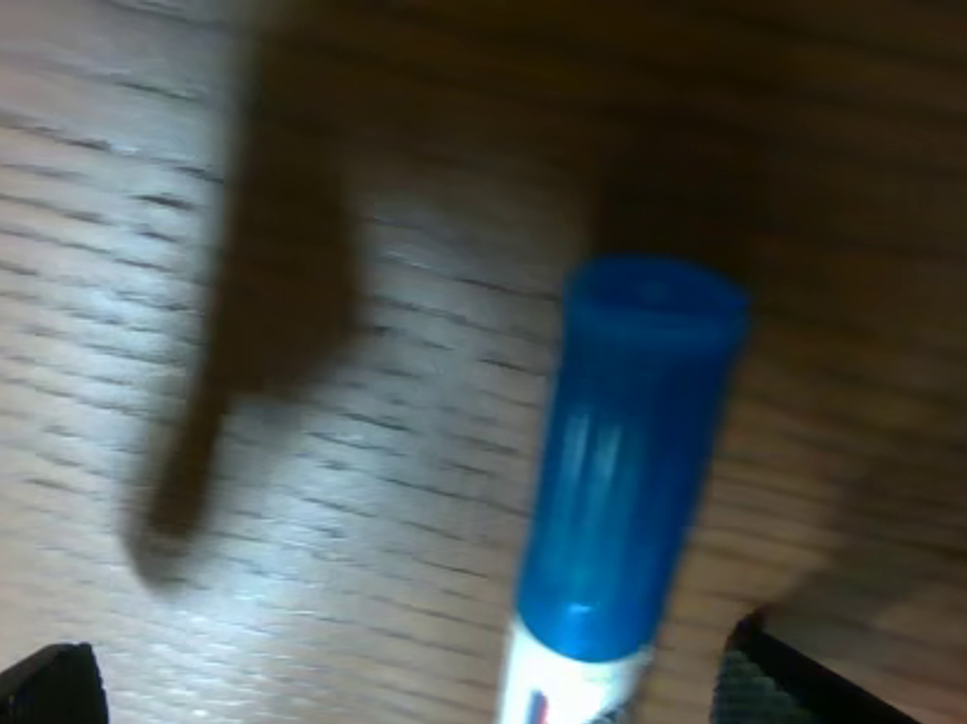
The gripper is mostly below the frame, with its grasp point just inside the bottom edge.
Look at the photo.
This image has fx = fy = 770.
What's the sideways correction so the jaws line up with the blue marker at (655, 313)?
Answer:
19 mm right
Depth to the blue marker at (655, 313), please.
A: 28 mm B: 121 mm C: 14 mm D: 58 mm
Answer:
D
